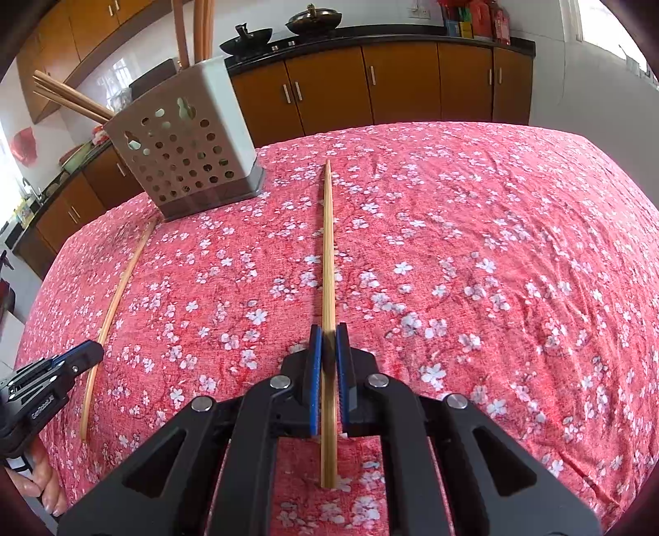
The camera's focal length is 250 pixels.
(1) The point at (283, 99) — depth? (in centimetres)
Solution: 108.3 centimeters
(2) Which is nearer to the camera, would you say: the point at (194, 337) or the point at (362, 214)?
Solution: The point at (194, 337)
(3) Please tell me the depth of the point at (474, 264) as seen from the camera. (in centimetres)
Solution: 14.5 centimeters
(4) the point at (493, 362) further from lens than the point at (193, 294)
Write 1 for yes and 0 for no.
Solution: 0
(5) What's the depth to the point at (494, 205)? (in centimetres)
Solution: 17.8 centimeters
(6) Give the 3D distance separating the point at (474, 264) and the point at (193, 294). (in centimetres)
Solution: 20.1 centimeters
